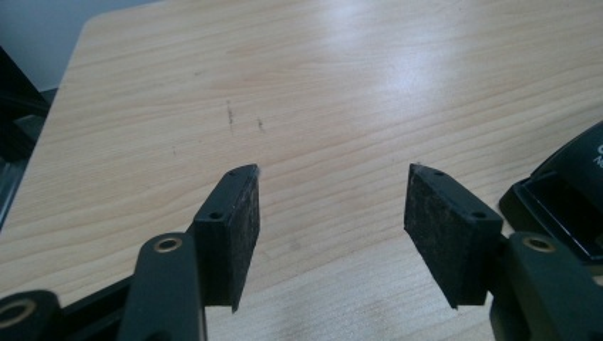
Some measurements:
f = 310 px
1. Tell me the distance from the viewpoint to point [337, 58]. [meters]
Approx. 0.277 m.
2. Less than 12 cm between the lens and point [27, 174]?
No.
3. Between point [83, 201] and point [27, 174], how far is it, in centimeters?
Approx. 6.1 cm.
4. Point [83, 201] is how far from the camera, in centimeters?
Approx. 19.8 cm.
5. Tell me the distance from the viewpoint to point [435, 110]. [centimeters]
Approx. 22.1 cm.
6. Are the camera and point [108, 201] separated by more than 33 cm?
No.
